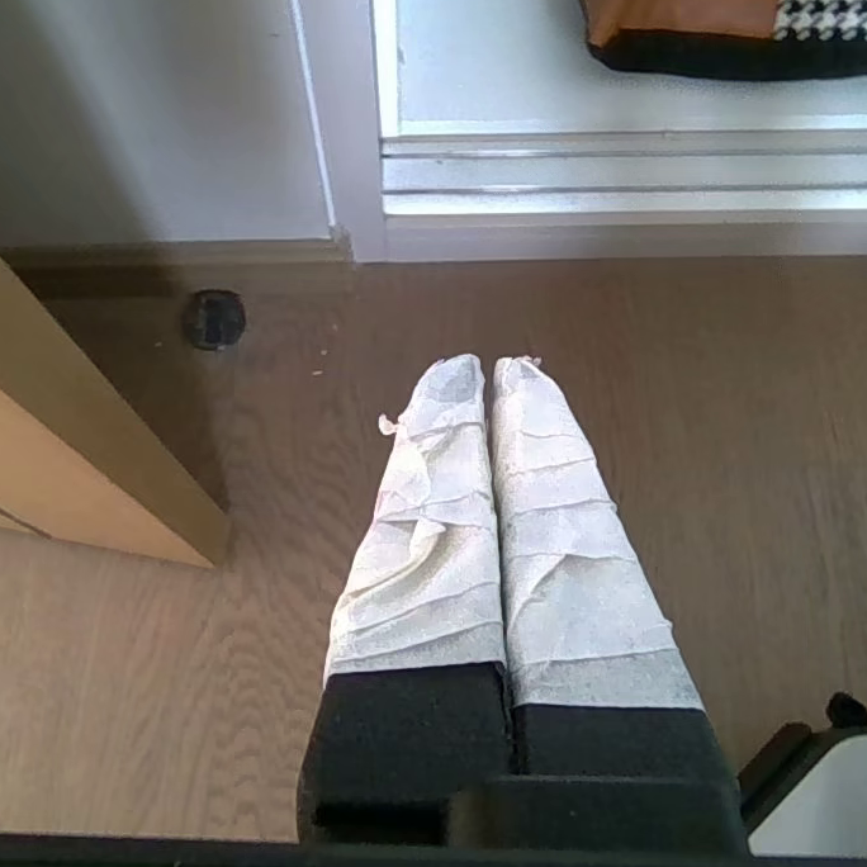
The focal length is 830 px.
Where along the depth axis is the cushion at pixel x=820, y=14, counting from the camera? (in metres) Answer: Maybe 0.722 metres.
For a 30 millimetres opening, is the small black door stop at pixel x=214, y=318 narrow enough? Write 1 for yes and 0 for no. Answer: 0
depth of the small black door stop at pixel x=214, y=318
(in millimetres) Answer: It's 808 millimetres away.
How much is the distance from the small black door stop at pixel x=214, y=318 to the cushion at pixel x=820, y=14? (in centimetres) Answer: My estimate is 61.7 centimetres.
